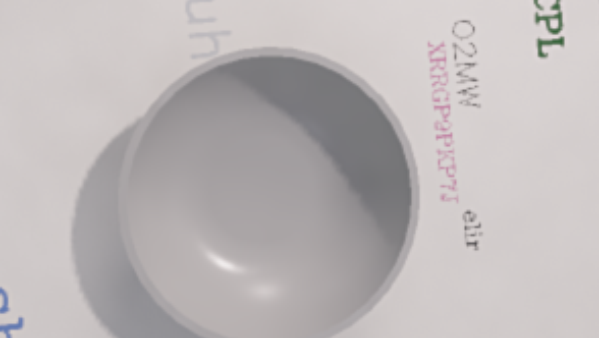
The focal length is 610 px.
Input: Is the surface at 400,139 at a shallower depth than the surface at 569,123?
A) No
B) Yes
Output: B
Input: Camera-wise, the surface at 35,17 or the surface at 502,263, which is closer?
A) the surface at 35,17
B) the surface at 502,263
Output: A
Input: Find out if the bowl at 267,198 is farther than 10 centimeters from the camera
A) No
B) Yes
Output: B
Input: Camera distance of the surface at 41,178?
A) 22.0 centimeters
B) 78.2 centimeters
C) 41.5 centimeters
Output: A
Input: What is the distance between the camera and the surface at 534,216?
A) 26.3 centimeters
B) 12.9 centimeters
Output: A
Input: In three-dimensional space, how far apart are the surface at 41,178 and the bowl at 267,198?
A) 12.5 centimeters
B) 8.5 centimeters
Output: B
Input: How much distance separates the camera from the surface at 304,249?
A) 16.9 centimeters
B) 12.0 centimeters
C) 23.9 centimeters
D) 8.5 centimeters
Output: C
